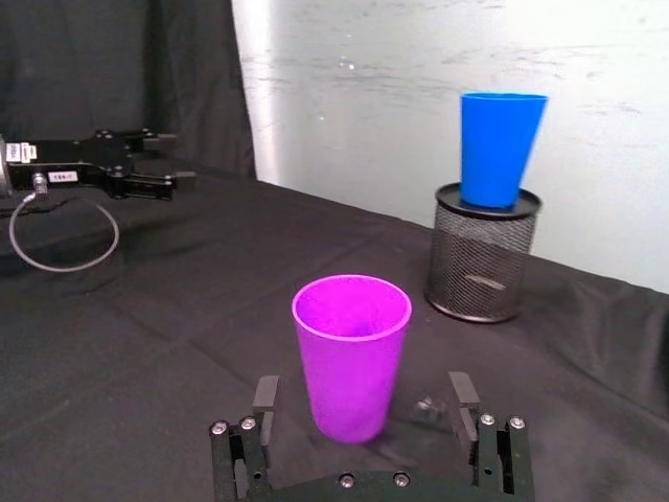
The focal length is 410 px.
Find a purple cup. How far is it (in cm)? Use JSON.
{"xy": [351, 318], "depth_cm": 25.4}
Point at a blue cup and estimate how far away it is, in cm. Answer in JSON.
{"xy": [500, 122], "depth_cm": 29.2}
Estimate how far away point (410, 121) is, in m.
0.82
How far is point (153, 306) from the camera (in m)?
0.36
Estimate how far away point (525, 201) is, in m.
0.33
